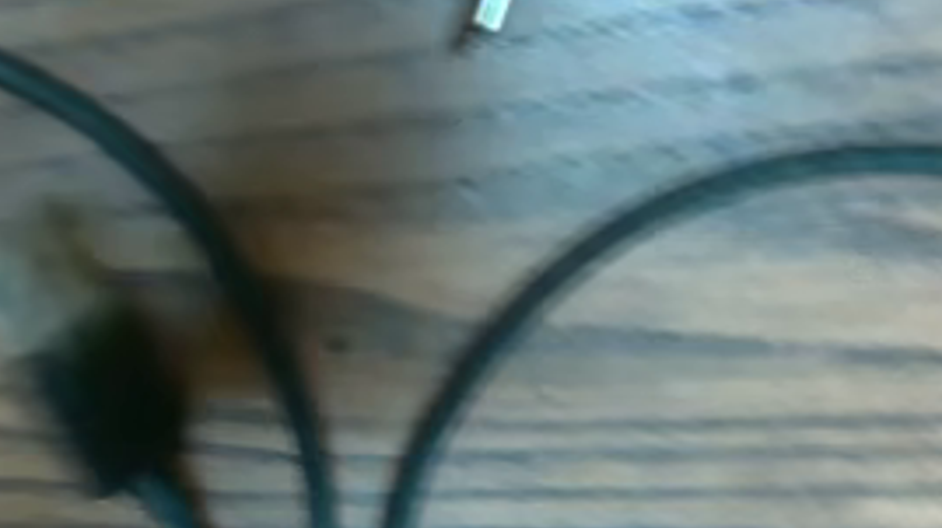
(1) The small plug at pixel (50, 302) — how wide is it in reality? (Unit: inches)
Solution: 0.6
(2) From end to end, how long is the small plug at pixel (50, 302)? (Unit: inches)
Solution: 1.3
